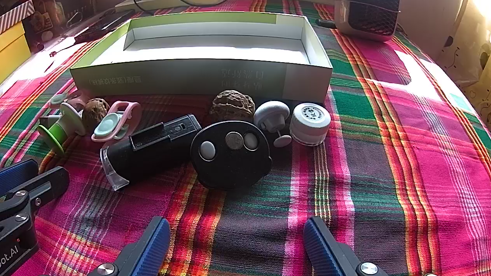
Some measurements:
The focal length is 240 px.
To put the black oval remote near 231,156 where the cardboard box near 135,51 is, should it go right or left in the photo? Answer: left
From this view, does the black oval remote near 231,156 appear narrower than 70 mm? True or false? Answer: true
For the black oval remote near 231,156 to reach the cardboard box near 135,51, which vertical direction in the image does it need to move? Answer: up
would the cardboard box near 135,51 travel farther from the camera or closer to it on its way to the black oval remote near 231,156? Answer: closer
